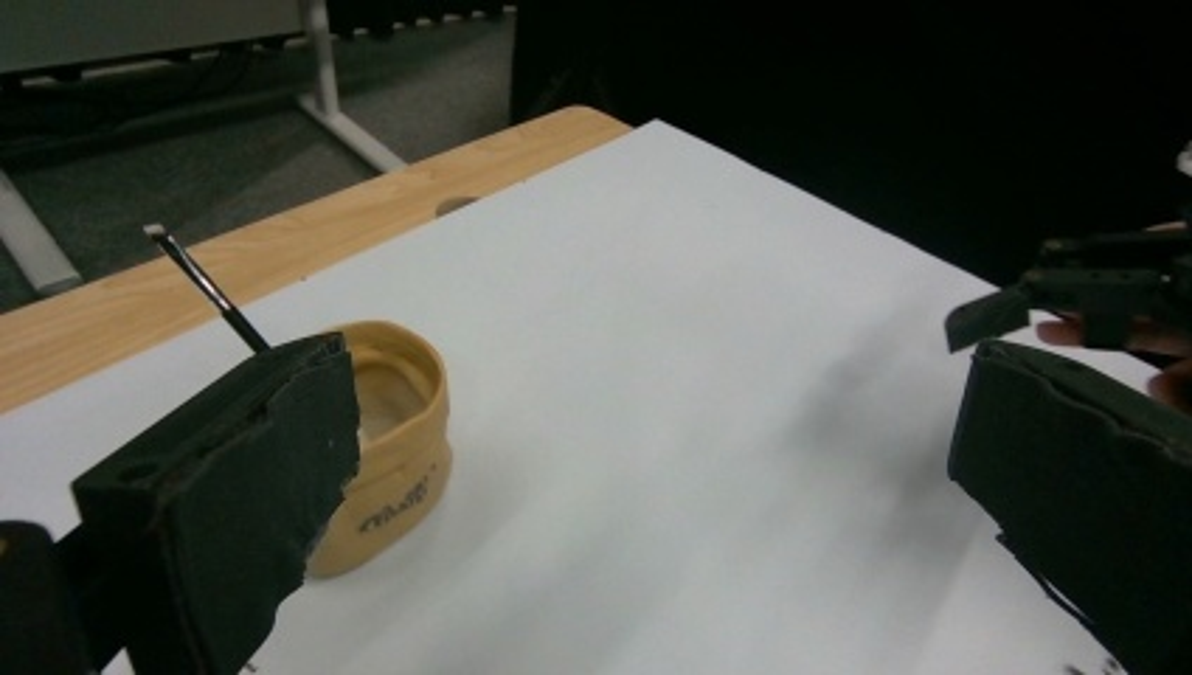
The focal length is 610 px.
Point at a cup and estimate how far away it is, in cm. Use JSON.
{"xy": [383, 448], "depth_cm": 22.5}
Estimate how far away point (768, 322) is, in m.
0.428
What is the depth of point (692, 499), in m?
0.316
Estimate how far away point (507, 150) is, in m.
0.579
